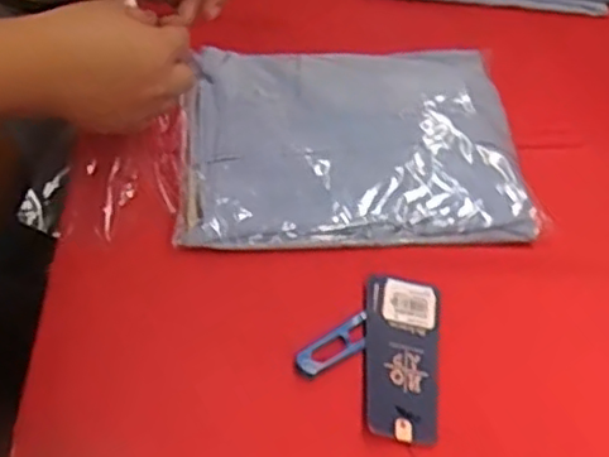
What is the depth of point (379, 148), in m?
0.621
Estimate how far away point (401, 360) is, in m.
0.518
